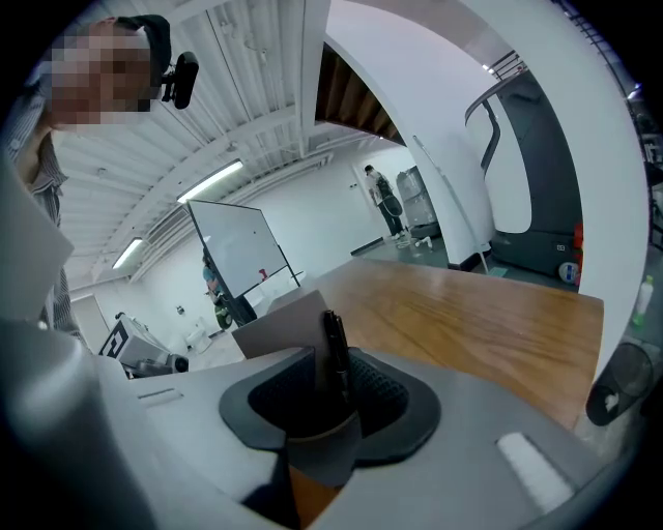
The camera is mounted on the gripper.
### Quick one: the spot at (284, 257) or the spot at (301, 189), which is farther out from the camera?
spot at (301, 189)

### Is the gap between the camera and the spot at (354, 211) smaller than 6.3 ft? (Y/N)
N

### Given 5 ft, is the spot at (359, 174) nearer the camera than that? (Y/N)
N

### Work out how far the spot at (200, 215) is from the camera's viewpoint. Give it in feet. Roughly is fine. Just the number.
3

